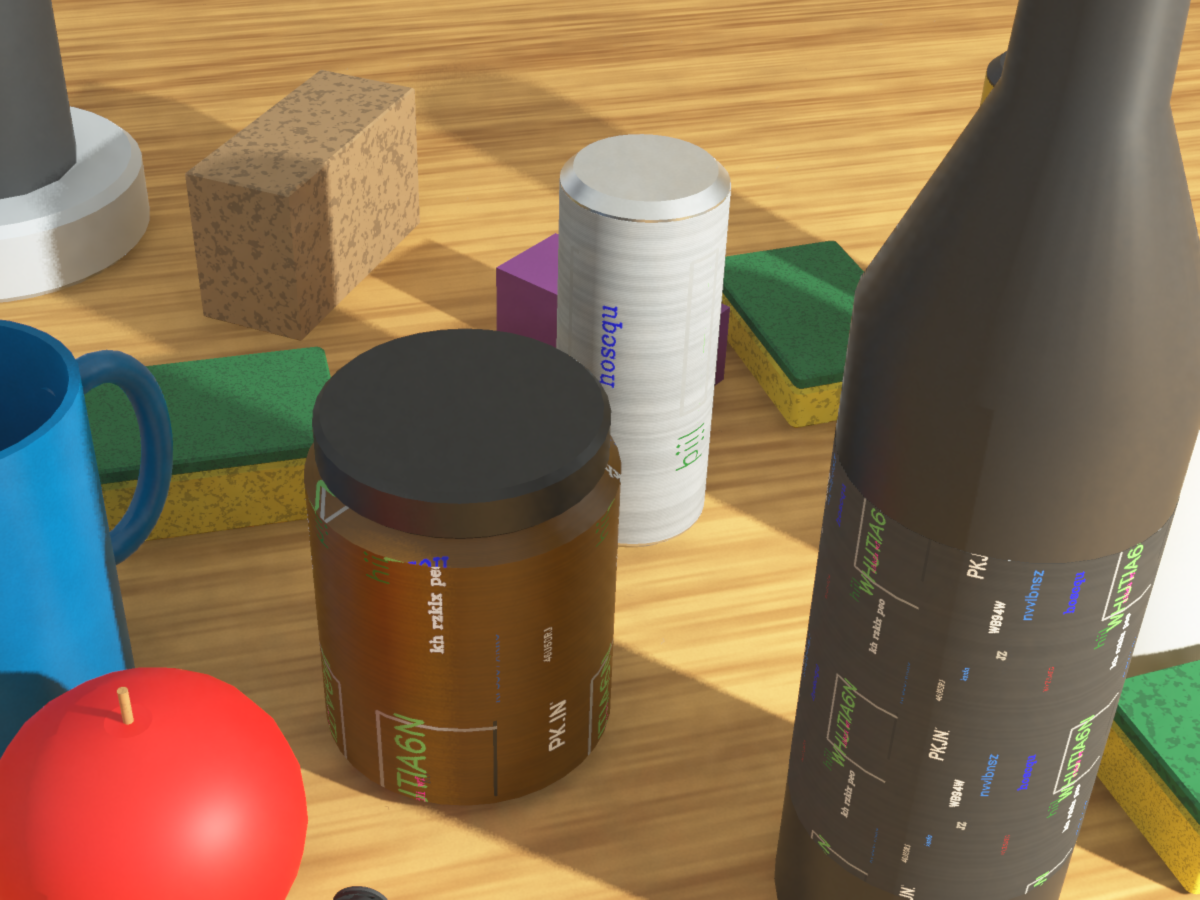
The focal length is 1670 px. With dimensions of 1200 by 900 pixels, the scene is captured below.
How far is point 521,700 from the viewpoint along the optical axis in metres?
0.46

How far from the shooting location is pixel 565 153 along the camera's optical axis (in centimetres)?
81.7

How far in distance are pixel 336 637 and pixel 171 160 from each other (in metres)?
0.41

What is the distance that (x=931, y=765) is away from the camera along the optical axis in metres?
0.38

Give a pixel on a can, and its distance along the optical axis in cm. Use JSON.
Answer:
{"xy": [647, 313], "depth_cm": 51.7}

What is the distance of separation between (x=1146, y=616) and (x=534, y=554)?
0.20 m

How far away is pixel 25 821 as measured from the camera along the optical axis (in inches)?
15.52

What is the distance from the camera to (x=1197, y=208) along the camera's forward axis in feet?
2.59

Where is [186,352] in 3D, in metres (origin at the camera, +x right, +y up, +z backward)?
(-0.165, 0.039, -0.667)

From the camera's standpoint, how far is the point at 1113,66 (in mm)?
303

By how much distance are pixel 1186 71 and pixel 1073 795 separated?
0.63 meters

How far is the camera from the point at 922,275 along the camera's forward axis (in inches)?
13.11

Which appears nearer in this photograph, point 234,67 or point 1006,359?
point 1006,359

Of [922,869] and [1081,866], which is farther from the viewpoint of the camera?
[1081,866]

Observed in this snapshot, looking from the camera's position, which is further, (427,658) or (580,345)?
(580,345)

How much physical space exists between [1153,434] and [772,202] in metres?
0.47

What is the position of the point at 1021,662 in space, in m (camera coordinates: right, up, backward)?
(0.091, -0.046, -0.361)

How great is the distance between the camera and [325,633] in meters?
0.47

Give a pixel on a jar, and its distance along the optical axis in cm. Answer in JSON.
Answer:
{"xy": [464, 562], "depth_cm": 42.2}
